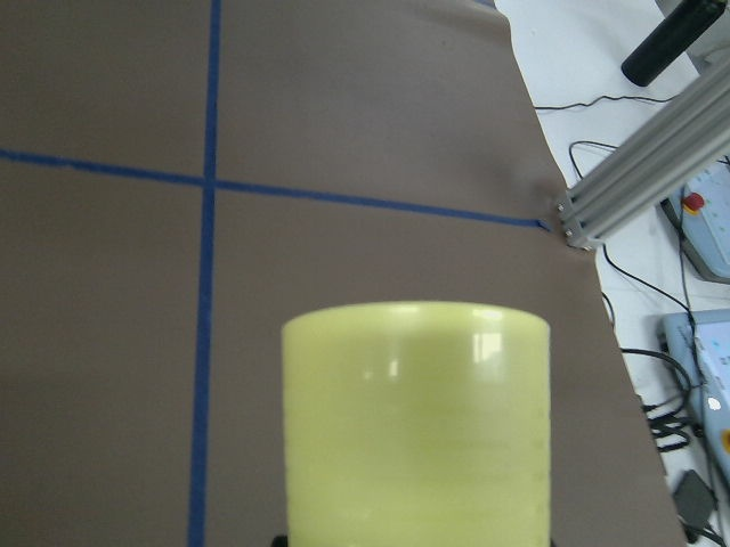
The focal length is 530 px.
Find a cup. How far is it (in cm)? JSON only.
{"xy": [416, 422], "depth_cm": 9.1}
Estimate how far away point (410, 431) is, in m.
0.091
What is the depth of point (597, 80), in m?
1.009
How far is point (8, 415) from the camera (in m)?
0.305
